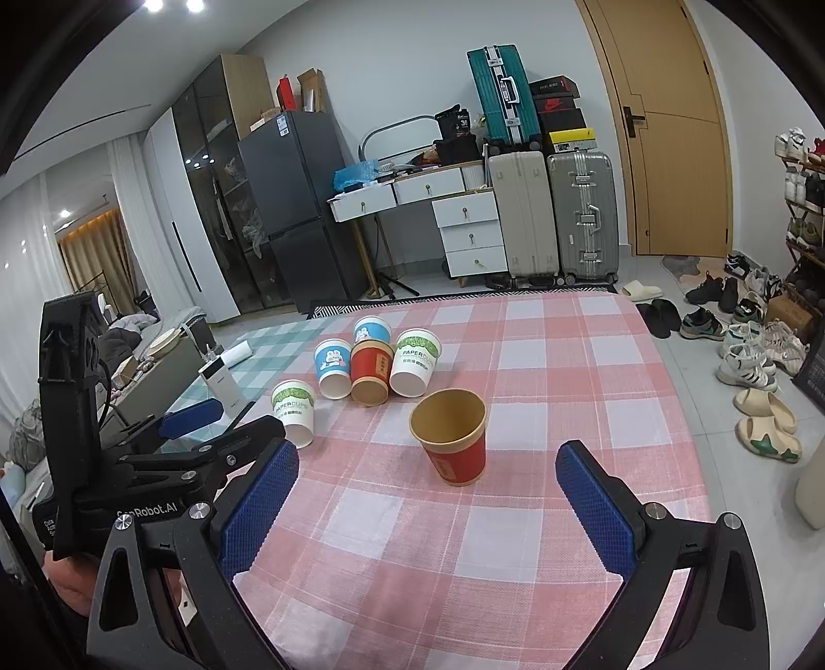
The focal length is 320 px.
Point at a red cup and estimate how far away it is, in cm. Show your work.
Position in the image: (448, 422)
Edges: (445, 481), (449, 389)
Apparent size = √((449 − 445)² + (481 − 389)²) = 92 px
Actual size ≈ 9.6 cm
Depth = focal length × actual size / apparent size = 320 × 9.6 / 92 = 33.4 cm
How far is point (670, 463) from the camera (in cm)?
24.8
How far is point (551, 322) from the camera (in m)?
0.536
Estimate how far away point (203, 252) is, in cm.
230.3
